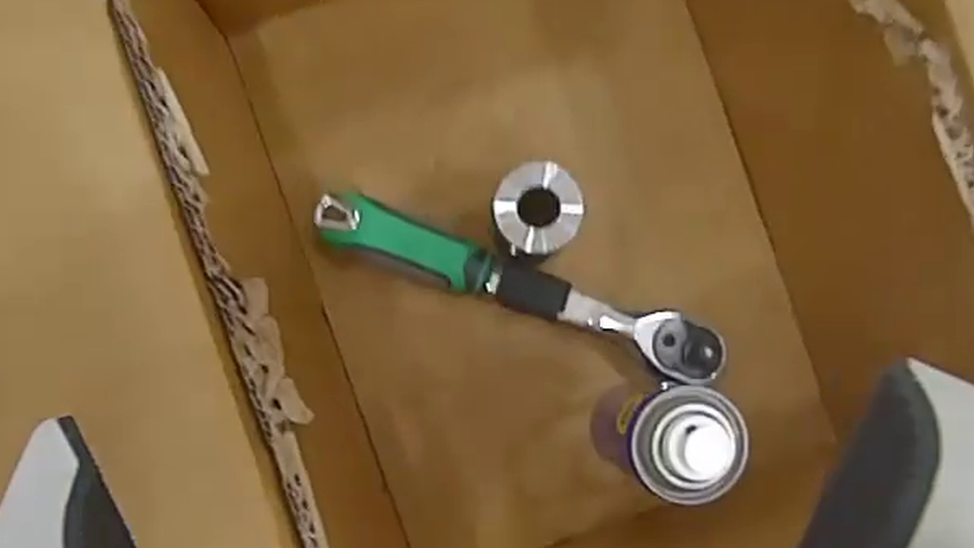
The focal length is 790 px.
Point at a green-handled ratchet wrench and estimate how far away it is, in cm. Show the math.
Location: (683, 348)
Edge pixels: (316, 205), (723, 365)
Size in pixels = sqrt((723 - 316)^2 + (365 - 205)^2) = 437 px
Real size ≈ 20.4 cm
Distance = focal length * real size / size in pixels = 790 * 20.4 / 437 = 36.9 cm
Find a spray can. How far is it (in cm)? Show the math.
Location: (677, 438)
Edge pixels: (669, 384), (669, 501)
Size in pixels = 501 - 384 = 117 px
Real size ≈ 4.3 cm
Distance = focal length * real size / size in pixels = 790 * 4.3 / 117 = 29.0 cm
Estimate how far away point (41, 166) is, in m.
0.223
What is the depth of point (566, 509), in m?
0.384
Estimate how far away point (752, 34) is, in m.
0.336
